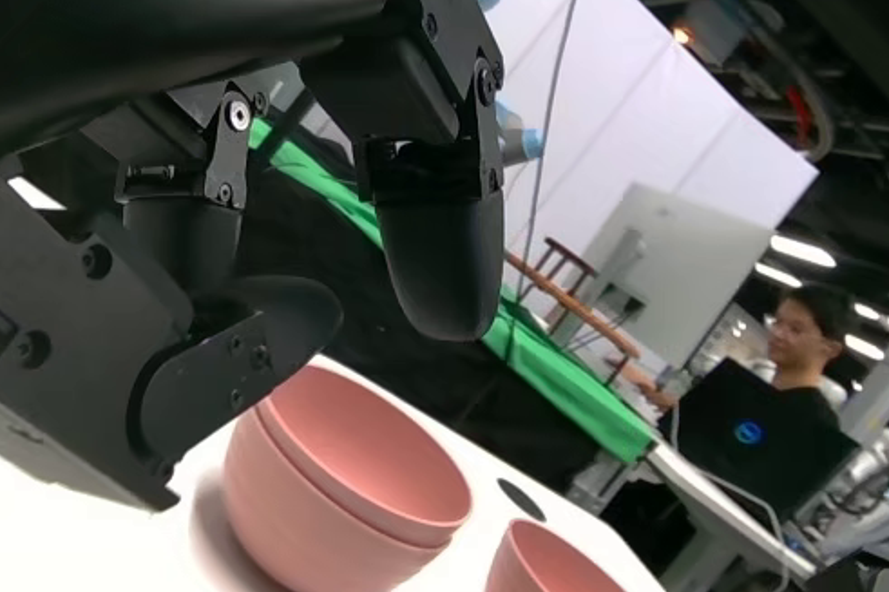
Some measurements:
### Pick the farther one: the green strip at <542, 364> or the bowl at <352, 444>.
the green strip

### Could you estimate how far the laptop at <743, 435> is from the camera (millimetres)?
around 1629mm

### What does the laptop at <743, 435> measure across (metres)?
around 0.224m

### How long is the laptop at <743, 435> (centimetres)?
around 36.2cm

